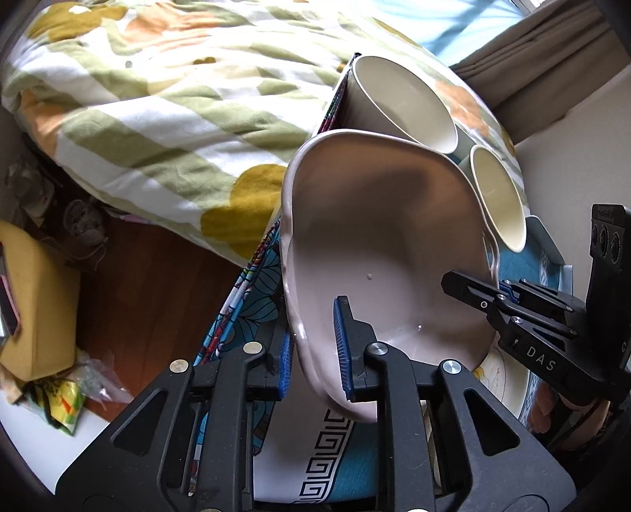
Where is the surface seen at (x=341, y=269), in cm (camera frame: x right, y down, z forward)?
(1.6, 1.8, 15.8)

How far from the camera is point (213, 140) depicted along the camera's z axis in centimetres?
34.1

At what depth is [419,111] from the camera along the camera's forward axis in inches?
8.07

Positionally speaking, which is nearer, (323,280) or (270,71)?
(323,280)

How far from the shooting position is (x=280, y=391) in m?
0.067

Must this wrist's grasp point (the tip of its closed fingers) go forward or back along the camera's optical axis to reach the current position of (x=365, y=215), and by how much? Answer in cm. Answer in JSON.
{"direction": "forward", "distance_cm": 3.9}

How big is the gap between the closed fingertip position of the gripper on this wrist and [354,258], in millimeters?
49

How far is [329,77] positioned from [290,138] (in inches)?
9.18

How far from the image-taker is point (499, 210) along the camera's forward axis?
0.225 meters

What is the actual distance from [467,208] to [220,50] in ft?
1.873

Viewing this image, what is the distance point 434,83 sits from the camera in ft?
2.200

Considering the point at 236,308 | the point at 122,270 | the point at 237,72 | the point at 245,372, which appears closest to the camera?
the point at 245,372

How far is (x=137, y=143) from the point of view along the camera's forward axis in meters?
0.289

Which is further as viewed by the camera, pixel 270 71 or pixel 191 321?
pixel 191 321

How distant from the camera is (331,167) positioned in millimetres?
137

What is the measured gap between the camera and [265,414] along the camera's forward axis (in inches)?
4.82

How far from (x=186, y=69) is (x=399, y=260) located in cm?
51.6

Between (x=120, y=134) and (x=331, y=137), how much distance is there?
373 millimetres

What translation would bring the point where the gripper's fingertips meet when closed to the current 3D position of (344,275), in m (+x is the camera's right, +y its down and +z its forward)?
(0.019, -0.012, 0.027)

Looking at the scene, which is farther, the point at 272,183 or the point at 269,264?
the point at 272,183

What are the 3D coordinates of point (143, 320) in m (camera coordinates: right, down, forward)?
(-0.593, 0.270, 0.648)

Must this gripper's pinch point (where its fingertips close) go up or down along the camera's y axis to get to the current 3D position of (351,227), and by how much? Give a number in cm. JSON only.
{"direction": "up", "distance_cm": 4.5}

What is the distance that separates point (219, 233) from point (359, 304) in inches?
11.87

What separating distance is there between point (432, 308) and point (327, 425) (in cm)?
11.5

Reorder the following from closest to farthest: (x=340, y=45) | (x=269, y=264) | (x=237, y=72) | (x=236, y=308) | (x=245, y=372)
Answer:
(x=245, y=372) < (x=236, y=308) < (x=269, y=264) < (x=237, y=72) < (x=340, y=45)

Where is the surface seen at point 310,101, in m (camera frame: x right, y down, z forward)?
(-0.011, -0.277, 0.426)

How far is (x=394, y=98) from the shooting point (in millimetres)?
207
